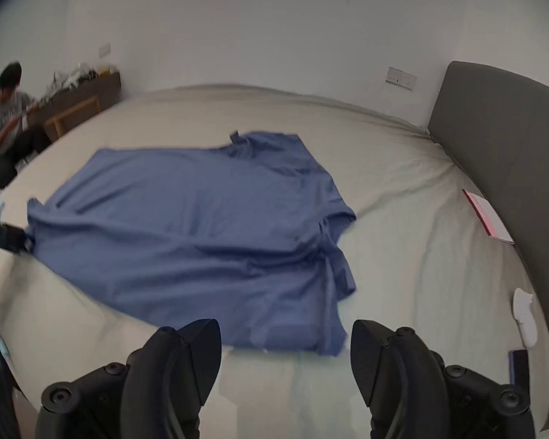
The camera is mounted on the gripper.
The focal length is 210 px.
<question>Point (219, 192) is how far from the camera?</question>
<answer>35.9 cm</answer>
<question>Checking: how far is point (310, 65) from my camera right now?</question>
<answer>96.4 cm</answer>
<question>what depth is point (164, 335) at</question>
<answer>7.1 cm</answer>
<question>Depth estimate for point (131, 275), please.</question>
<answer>23.0 cm</answer>
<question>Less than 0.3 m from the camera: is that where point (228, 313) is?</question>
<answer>Yes</answer>
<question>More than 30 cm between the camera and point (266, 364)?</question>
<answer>No</answer>
